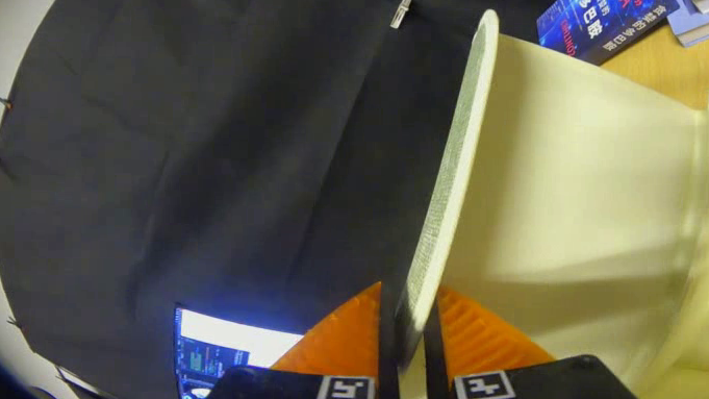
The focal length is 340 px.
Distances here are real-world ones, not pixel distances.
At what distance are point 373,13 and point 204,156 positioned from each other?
61.0cm

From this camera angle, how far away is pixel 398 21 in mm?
790

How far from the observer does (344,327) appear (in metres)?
0.113

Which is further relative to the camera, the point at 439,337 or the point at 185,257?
the point at 185,257

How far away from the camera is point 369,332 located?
0.356 feet

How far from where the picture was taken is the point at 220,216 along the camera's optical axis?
0.790 metres

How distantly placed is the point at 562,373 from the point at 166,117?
34.91 inches

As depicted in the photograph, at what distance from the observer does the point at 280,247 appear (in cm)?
82.8

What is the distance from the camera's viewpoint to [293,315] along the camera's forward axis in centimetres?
85.1

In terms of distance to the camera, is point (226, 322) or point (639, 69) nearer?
point (639, 69)

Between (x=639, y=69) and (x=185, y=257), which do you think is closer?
(x=639, y=69)

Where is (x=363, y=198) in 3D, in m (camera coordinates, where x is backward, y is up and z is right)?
(-0.851, 0.002, 0.023)

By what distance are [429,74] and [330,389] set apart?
89.8cm

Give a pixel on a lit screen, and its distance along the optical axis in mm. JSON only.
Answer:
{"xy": [221, 352], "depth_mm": 715}

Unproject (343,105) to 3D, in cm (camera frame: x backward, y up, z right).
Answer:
(-81.1, 26.1, -3.2)

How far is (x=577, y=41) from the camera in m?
0.384

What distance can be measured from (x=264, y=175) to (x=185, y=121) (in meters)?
0.251

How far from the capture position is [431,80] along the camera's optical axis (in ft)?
2.741
